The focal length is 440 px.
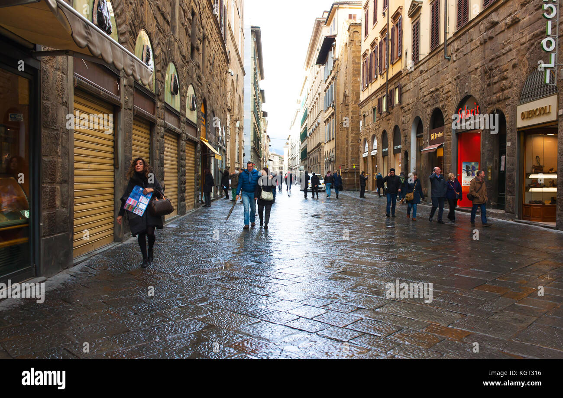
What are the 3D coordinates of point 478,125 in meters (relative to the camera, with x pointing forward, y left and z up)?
(14.41, -6.52, 2.41)

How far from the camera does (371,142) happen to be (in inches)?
1194

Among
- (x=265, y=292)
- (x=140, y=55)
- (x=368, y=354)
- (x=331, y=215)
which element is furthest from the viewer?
(x=331, y=215)

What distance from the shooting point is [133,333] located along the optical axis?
11.3 ft

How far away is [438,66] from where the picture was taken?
57.4 ft

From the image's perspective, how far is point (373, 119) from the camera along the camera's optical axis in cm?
2972

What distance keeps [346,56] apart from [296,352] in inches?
1588

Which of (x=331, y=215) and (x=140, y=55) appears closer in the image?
(x=140, y=55)

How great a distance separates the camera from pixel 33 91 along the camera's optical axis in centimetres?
515

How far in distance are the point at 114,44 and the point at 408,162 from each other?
61.9 ft

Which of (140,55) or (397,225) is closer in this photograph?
(140,55)

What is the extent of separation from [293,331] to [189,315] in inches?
39.1

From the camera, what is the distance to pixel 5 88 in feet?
15.6

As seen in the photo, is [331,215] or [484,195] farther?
[331,215]

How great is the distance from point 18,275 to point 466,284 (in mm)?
5060

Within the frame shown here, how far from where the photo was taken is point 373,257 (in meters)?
6.77

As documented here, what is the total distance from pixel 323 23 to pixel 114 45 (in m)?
56.8

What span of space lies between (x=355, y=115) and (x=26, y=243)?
3691cm

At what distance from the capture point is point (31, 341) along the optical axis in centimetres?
327

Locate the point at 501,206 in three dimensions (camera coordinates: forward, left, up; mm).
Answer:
(13289, -6706, -218)

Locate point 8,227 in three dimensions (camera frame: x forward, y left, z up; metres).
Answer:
(4.77, 2.99, -0.32)

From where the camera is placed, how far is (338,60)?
43844 millimetres

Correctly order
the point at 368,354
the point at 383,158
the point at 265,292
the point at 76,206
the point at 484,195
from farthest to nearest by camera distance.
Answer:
the point at 383,158
the point at 484,195
the point at 76,206
the point at 265,292
the point at 368,354
